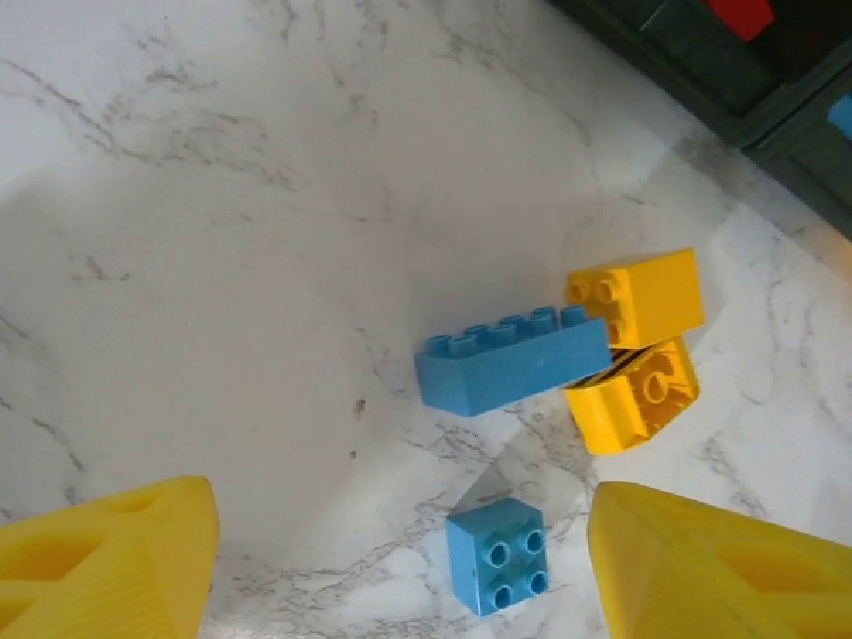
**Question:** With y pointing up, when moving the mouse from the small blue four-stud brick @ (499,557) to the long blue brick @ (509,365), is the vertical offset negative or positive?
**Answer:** Positive.

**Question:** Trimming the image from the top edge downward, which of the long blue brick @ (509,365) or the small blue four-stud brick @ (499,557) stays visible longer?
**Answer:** The small blue four-stud brick.

